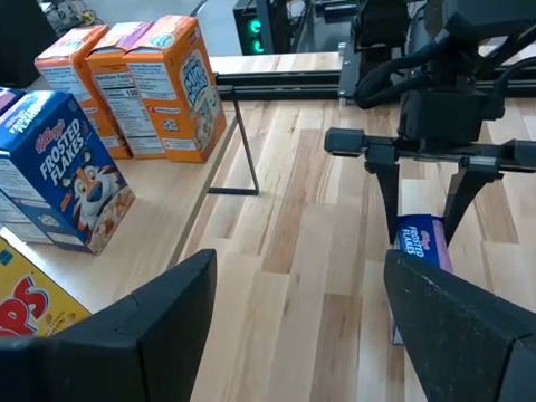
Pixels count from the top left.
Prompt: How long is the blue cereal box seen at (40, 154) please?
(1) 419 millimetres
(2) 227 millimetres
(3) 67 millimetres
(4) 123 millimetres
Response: 4

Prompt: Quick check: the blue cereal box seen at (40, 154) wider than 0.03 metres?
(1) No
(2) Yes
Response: 2

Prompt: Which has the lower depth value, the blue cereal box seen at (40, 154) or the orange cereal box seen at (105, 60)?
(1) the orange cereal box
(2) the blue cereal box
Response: 2

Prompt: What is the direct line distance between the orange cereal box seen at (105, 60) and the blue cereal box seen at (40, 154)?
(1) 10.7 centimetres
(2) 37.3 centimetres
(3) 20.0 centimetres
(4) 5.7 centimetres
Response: 1

